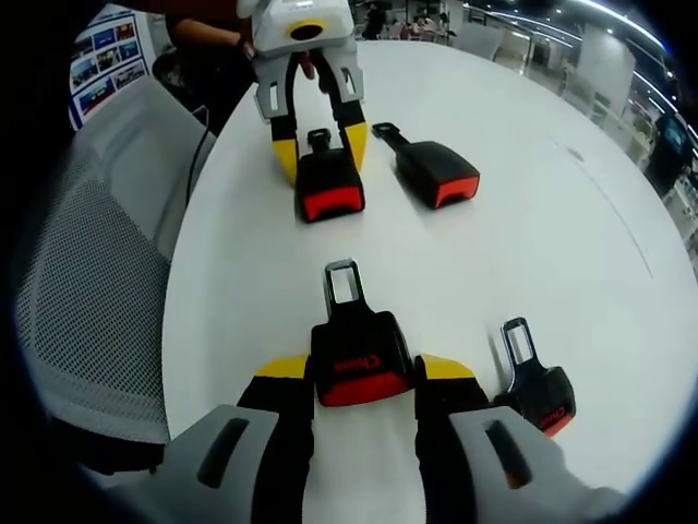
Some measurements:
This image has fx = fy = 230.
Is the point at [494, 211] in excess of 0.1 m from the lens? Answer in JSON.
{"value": true}
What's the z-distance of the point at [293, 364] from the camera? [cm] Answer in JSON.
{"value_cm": 9}
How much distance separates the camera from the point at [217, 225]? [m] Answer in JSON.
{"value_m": 0.19}
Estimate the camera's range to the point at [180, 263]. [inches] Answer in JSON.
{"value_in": 7}
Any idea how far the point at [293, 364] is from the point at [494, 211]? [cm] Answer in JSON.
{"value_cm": 20}
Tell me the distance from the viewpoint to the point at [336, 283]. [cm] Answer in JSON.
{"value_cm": 15}
